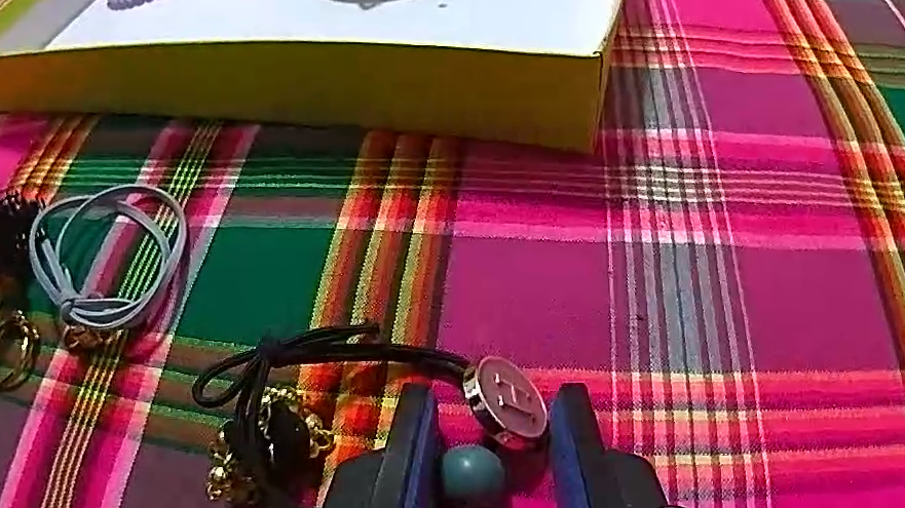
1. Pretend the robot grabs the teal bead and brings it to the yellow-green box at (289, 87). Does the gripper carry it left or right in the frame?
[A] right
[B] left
[B]
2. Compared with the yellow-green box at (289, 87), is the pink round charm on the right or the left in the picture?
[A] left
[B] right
[B]
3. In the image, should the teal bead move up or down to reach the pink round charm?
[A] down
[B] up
[B]
